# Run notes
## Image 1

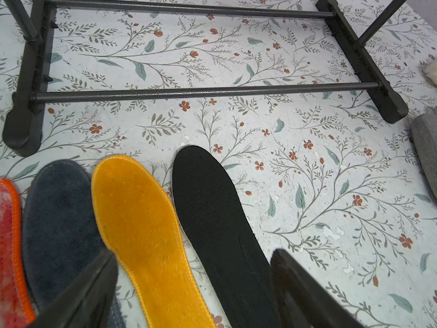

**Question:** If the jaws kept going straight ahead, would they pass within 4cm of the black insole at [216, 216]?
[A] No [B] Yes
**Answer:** A

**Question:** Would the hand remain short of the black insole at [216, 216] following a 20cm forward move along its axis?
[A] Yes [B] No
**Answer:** B

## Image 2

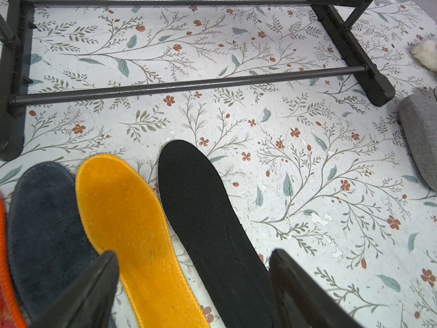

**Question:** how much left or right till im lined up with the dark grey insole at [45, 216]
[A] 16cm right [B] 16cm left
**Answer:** B

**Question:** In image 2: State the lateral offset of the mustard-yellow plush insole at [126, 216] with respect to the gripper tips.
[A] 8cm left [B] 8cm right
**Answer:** A

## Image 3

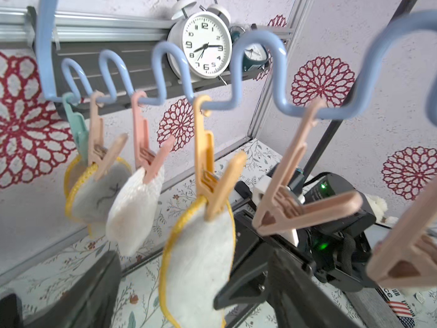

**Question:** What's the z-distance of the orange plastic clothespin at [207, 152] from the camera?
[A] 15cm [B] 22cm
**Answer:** A

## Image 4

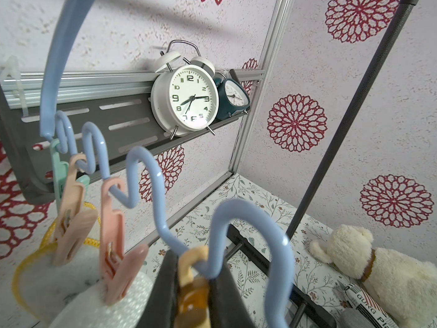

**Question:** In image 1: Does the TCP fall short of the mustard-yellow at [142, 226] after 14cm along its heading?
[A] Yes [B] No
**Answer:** B

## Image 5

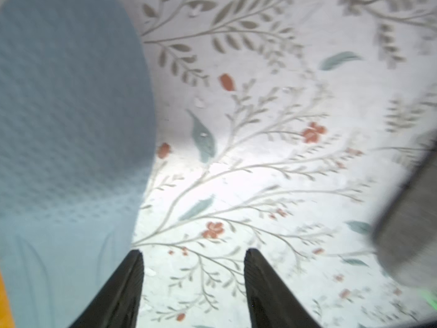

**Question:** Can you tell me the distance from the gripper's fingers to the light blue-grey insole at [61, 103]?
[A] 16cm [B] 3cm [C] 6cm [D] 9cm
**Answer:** D

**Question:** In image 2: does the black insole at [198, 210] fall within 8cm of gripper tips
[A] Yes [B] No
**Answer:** B

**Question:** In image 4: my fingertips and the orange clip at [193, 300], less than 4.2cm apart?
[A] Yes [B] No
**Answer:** A

